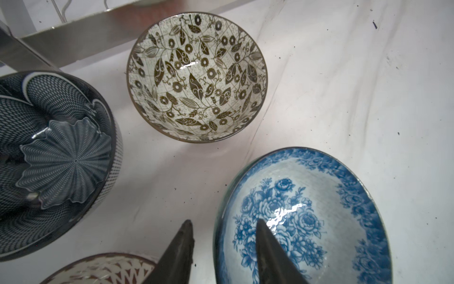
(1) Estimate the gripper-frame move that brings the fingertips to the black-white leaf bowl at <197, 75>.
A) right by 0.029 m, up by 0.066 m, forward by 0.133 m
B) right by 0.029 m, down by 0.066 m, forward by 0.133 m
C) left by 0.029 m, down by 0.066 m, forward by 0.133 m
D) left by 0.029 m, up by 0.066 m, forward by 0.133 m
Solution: D)
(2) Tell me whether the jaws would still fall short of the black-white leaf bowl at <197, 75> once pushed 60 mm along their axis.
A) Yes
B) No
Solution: A)
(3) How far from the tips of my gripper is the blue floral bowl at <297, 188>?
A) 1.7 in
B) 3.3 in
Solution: B)
